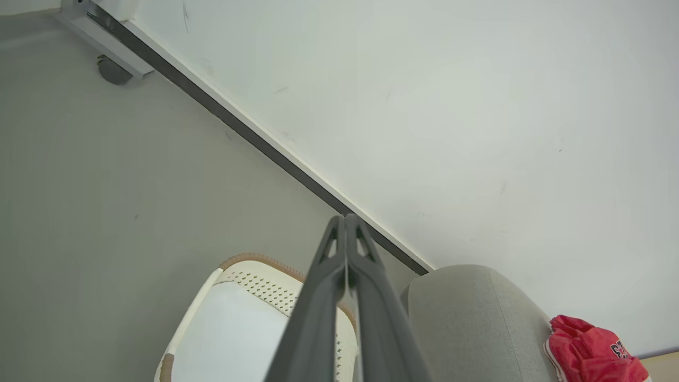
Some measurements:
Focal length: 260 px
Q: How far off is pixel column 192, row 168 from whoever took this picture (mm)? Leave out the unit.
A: 594
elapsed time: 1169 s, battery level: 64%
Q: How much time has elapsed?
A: The elapsed time is 1169 s.
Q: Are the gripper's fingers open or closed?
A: Closed, with the tips together.
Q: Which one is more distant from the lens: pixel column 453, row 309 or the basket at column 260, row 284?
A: pixel column 453, row 309
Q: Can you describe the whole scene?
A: The view is tilted and shows a plain grey floor meeting a white wall or panel, with a small wheel on a frame in the upper left. Near the bottom are a cream-coloured container with small holes and a tan rim, and a grey fabric-covered piece of furniture. A bunched-up red cloth item lies at the lower right, and grey gripper fingers reach in from the bottom.
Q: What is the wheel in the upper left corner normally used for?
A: It lets the thing it is attached to roll across the floor.
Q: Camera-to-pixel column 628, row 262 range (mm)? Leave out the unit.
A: 829
